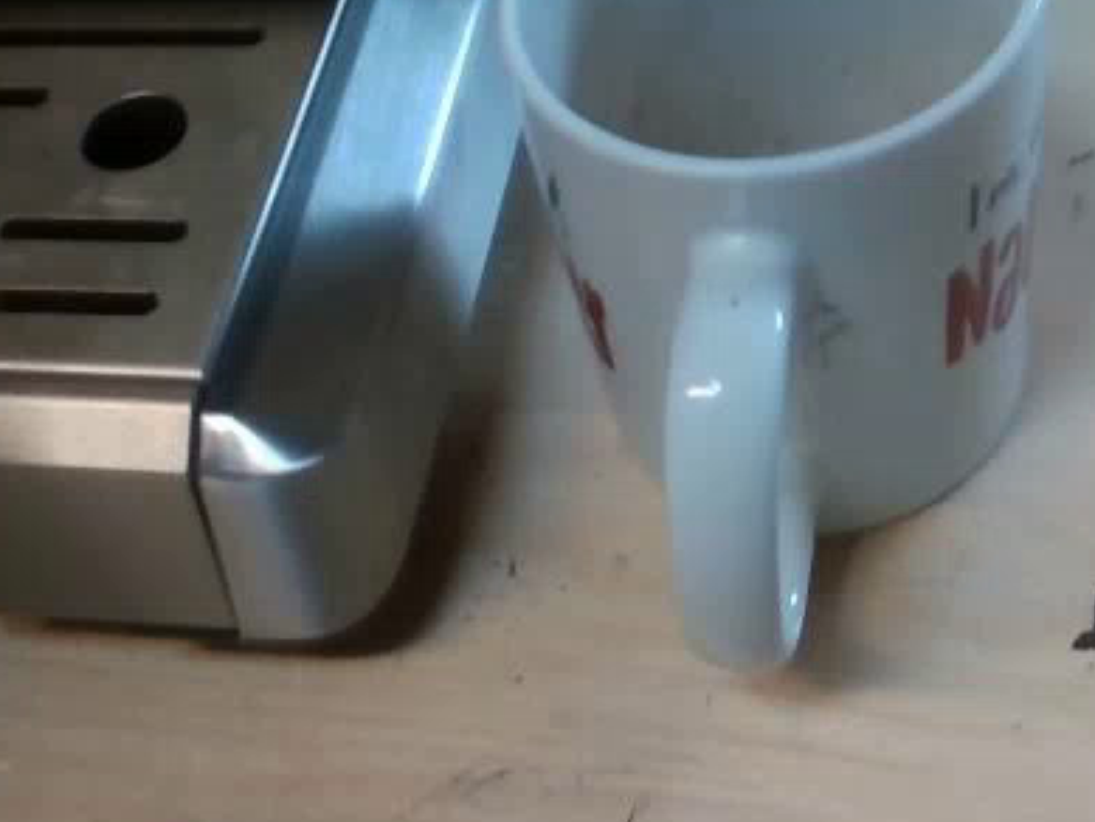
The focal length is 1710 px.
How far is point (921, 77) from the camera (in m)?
0.301
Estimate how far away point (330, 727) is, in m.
0.304
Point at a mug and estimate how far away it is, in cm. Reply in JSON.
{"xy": [882, 364], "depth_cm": 27.3}
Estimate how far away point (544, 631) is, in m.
0.310
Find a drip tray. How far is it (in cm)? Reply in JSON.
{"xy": [206, 190], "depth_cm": 29.8}
